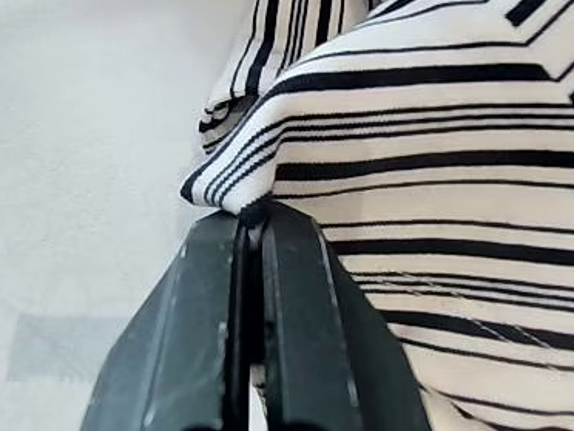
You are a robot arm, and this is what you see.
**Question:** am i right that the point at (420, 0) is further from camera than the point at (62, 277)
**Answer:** No

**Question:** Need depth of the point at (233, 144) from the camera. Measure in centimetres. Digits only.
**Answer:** 10

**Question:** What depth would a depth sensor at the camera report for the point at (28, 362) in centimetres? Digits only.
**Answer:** 12

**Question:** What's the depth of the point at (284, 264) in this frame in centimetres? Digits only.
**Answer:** 7

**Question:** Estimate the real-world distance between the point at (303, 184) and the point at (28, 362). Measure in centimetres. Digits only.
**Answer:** 9

